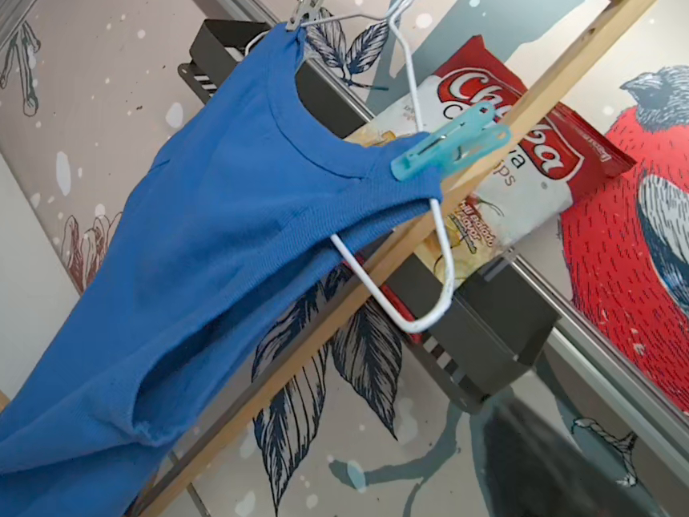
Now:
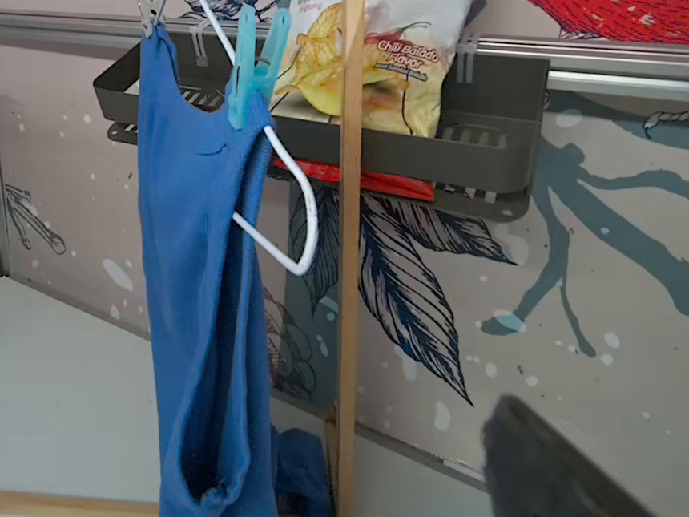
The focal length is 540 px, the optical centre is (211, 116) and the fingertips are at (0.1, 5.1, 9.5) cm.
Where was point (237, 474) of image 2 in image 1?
[172, 428]
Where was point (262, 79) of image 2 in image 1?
[449, 162]
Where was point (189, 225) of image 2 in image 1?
[265, 206]
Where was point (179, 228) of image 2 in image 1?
[244, 203]
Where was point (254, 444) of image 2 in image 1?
[196, 417]
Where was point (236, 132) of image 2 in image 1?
[392, 179]
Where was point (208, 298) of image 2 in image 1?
[249, 280]
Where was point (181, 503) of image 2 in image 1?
[108, 413]
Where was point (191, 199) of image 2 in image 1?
[274, 190]
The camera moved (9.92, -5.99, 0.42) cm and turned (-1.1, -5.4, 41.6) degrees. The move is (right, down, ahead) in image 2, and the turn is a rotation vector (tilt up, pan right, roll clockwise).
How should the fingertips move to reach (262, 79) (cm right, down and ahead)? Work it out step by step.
In image 1: (449, 162)
Lens distortion: small
Without the rotation = (449, 162) rotated by (1.1, 5.4, -41.6) degrees = (474, -42)
Shift in x = 474 - 262 = 212 px
Pixels from centre = 474 - 211 = 263 px
Depth = (focal length * move right - pixels from centre * move ahead) / shift = (540 * 9.92 - 263 * 0.42) / 212 = (5356.8 - 110.46) / 212 = 5246.34 / 212 = 24.7 cm
Right of the camera = (x - centre x) * depth / focal length = (262 - 211) * 24.7 / 540 = 2.3 cm
Down from the camera = (y - centre y) * depth / focal length = (79 - 116) * 24.7 / 540 = -1.7 cm
From the fingertips = (right, down, depth) - fingertips = (2.3, -1.7, 24.7) - (0.1, 5.1, 9.5) = (2.2, -6.8, 15.2) cm
Between the fingers? no
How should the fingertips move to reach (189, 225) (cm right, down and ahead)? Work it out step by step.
In image 1: (265, 206)
Lens distortion: small
Without the rotation = (265, 206) rotated by (1.1, 5.4, -41.6) degrees = (356, 120)
Shift in x = 356 - 189 = 167 px
Pixels from centre = 356 - 211 = 145 px
Depth = (focal length * move right - pixels from centre * move ahead) / shift = (540 * 9.92 - 145 * 0.42) / 167 = (5356.8 - 60.9) / 167 = 5295.9 / 167 = 31.7 cm
Right of the camera ~ -1.3 cm
Down from the camera ~ 6.0 cm
From the fingertips = (right, down, depth) - fingertips = (-1.3, 6.0, 31.7) - (0.1, 5.1, 9.5) = (-1.4, 0.9, 22.2) cm
Between the fingers? no
